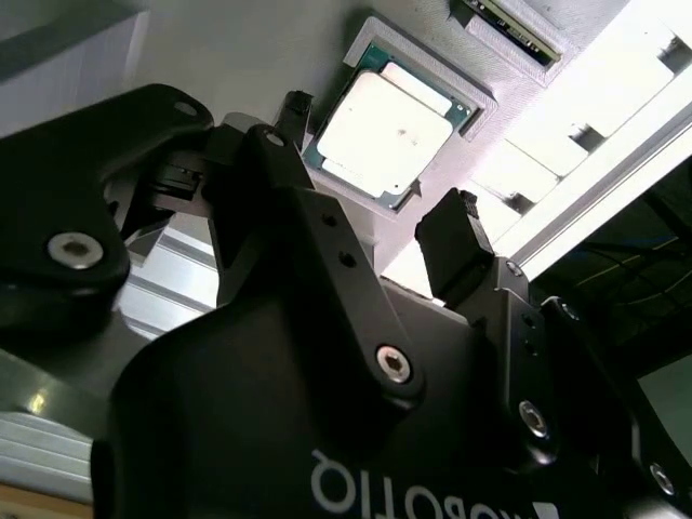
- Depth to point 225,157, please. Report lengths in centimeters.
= 10.8
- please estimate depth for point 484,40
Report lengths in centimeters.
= 13.2
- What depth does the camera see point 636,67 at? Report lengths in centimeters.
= 16.4
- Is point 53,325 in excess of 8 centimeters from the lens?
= no
